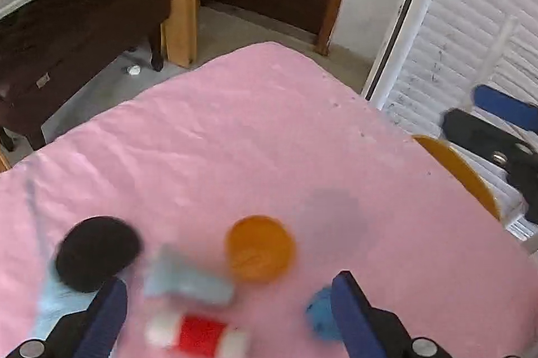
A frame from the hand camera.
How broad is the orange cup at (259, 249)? That'd be about 4 cm.
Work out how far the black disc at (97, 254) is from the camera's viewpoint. Approximately 20 cm.
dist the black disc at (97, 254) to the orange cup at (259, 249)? Estimated: 10 cm.
